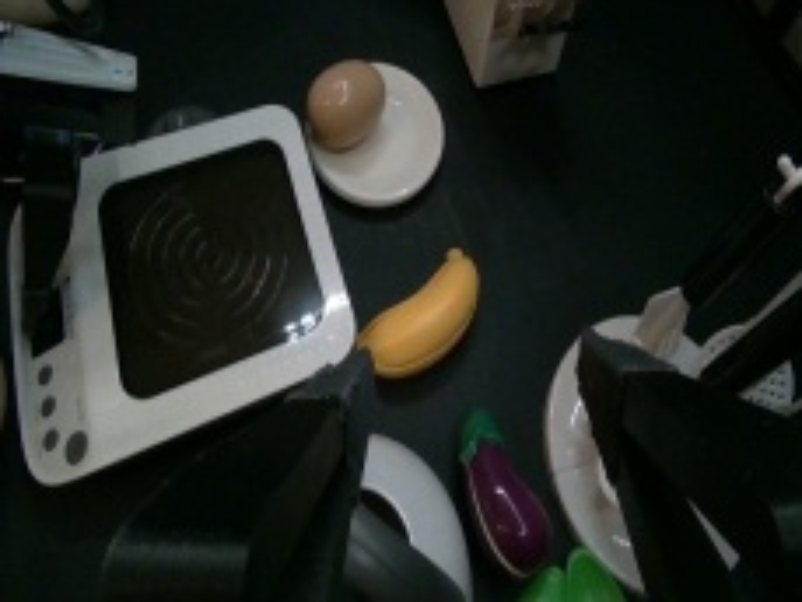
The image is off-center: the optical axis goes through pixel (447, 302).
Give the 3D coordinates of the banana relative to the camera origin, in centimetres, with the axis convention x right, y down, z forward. -2.6, 1.7, 36.1
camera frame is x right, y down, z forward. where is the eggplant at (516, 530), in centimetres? 3.9, 9.7, 31.3
